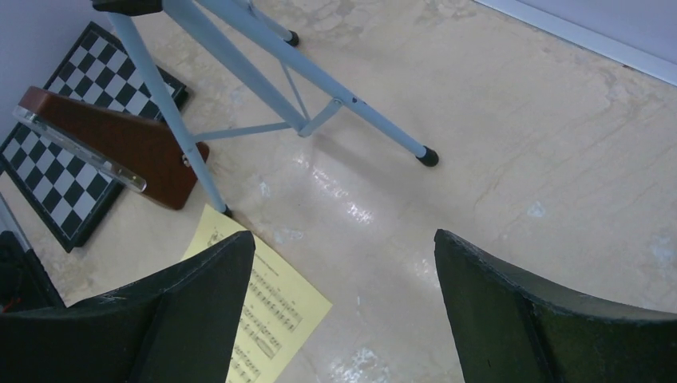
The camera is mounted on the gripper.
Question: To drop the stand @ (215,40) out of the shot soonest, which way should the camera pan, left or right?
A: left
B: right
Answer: B

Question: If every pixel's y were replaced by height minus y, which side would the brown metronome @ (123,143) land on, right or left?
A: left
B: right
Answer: A

